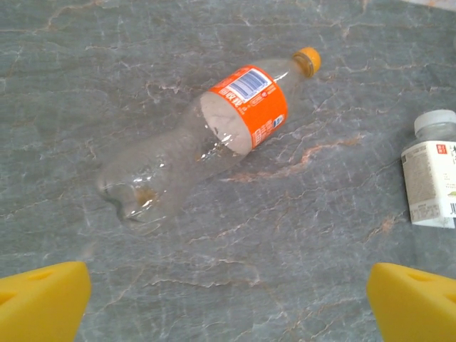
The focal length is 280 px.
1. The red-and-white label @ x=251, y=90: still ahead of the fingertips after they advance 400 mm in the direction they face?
no
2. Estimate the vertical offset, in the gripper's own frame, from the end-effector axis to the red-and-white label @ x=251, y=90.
up by 29 mm
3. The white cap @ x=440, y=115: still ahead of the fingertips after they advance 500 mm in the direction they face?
no
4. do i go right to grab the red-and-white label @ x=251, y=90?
yes
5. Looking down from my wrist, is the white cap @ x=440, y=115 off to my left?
no
